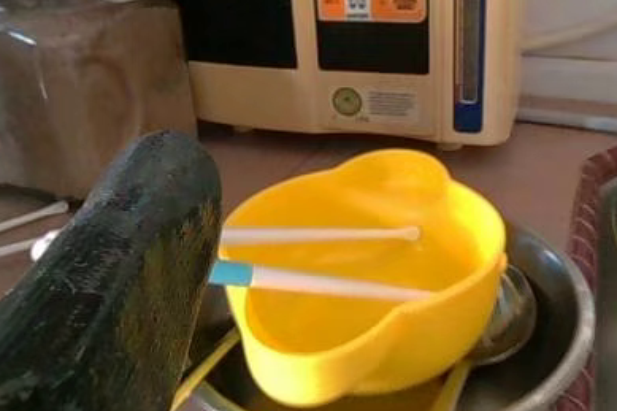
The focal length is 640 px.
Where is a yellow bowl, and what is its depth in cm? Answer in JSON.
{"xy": [384, 356], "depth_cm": 19.7}
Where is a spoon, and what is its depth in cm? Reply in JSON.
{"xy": [517, 307], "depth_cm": 25.6}
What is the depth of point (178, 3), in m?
0.426
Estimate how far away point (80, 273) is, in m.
0.065
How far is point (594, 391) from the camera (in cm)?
26.0
